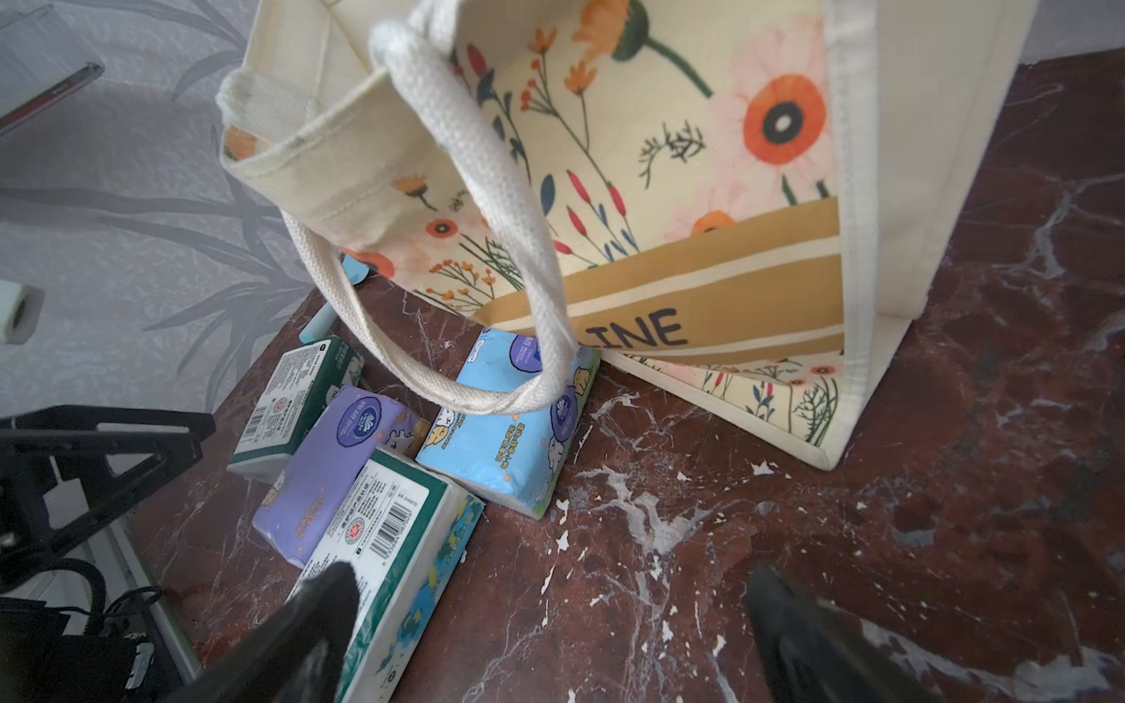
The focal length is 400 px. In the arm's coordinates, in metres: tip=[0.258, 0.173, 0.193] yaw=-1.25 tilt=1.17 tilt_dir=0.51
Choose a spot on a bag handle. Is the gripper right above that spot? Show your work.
Bag handle: at (487, 181)
Going straight down, the gripper lands at: (681, 645)
Gap right in the picture: about 0.004 m
Gap up in the picture: about 0.080 m
Picture right, in the arm's axes = (cos(yaw), sin(yaw)) = (cos(-1.25), sin(-1.25)) = (0.315, -0.949)
Picture up, in the arm's axes = (-sin(yaw), cos(yaw)) = (0.949, 0.315)
Move = gap right * picture right + gap up * picture up = 0.004 * (0.315, -0.949) + 0.080 * (0.949, 0.315) = (0.077, 0.021) m
Target = tip + move = (0.258, 0.173) + (0.077, 0.021) = (0.335, 0.194) m
Length of the move = sqrt(0.077^2 + 0.021^2) = 0.080 m
Lined up (within 0.02 m)? 0.080 >= 0.02, so no
